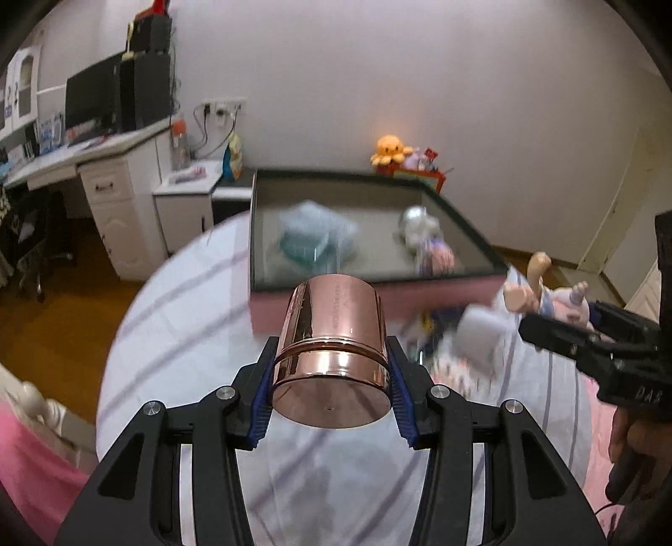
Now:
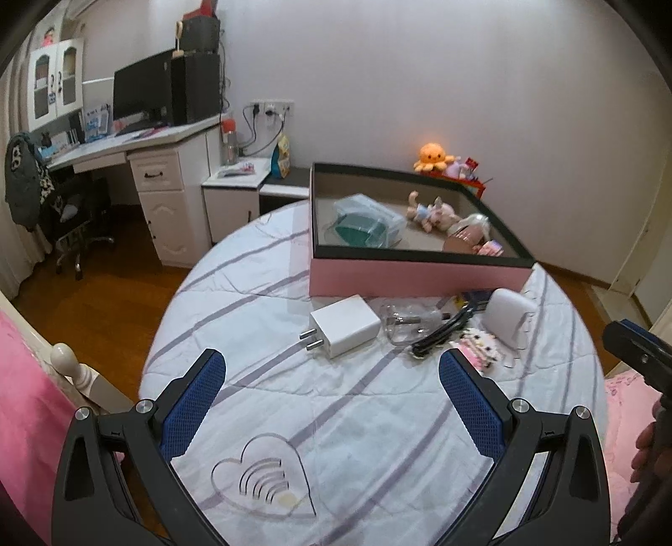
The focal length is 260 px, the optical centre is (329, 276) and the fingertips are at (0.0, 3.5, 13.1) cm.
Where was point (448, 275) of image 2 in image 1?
[411, 295]
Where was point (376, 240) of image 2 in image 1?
[325, 259]
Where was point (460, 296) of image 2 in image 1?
[427, 316]
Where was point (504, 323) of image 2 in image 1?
[478, 343]
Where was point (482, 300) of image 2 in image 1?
[452, 319]
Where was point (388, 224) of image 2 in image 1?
[339, 239]
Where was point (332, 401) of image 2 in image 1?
[289, 461]
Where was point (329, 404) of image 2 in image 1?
[287, 464]
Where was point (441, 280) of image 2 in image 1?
[402, 302]
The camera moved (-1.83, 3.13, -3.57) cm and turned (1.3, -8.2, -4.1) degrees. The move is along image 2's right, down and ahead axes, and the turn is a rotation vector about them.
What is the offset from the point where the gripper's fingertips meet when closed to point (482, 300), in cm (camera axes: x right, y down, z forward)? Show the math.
Match in image 1: (452, 319)
Lens distortion: significant, but it mostly cancels in the depth
With the camera's turn undone = (452, 319) rotated by (-1.3, 8.2, 4.1) degrees = (498, 340)
Shift in y = 340 − 300 = 40 px
Pixels from centre = 340 − 276 = 64 px
Depth = (focal length × move down − pixels from centre × move ahead) / shift = (260 × 3.13 − 64 × (-3.57)) / 40 = (813.8 − (-228.48)) / 40 = 1042.28 / 40 = 26.1 cm
Right of the camera ≈ 17.7 cm
Down from the camera ≈ 2.8 cm
Offset = (right, down, depth) − fingertips = (17.7, 2.8, 26.1) − (0.0, 3.5, 13.1) = (17.7, -0.7, 13.0) cm
If I closed now, would that point be between the fingertips? no
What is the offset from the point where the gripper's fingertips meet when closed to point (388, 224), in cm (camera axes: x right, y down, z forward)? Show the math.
Match in image 1: (339, 239)
Lens distortion: small
With the camera's turn undone = (339, 239) rotated by (-1.3, 8.2, 4.1) degrees = (379, 247)
Shift in y = 247 − 224 = 23 px
Pixels from centre = 247 − 276 = -29 px
Depth = (focal length × move down − pixels from centre × move ahead) / shift = (260 × 3.13 − (-29) × (-3.57)) / 23 = (813.8 − 103.53) / 23 = 710.27 / 23 = 30.9 cm
Right of the camera ≈ 7.3 cm
Down from the camera ≈ -6.3 cm
Offset = (right, down, depth) − fingertips = (7.3, -6.3, 30.9) − (0.0, 3.5, 13.1) = (7.3, -9.8, 17.8) cm
If I closed now, would that point be between the fingertips? no
